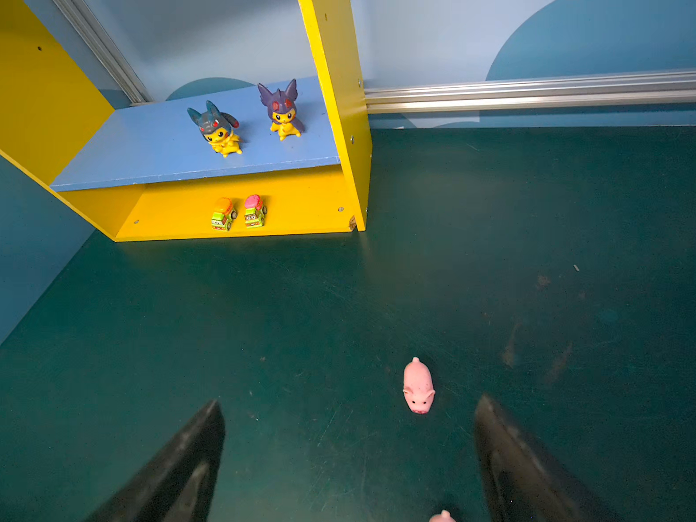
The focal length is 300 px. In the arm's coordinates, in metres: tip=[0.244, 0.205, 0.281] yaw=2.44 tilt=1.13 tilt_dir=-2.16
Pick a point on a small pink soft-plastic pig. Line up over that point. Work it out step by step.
Small pink soft-plastic pig: at (420, 392)
Going straight down, the gripper lands at: (399, 473)
Gap right in the image ~ 0.030 m
Gap up in the image ~ 0.066 m
Image right, in the arm's axes = (cos(yaw), sin(yaw)) = (cos(2.44), sin(2.44)) = (-0.764, 0.645)
Image up, in the arm's axes = (-sin(yaw), cos(yaw)) = (-0.645, -0.764)
Move = gap right * image right + gap up * image up = 0.030 * (-0.764, 0.645) + 0.066 * (-0.645, -0.764) = (-0.065, -0.031) m
Target = tip + move = (0.244, 0.205) + (-0.065, -0.031) = (0.179, 0.174) m
Length of the move = sqrt((-0.065)**2 + (-0.031)**2) = 0.072 m
Lined up already (within 0.02 m)? 0.072 >= 0.02, so no
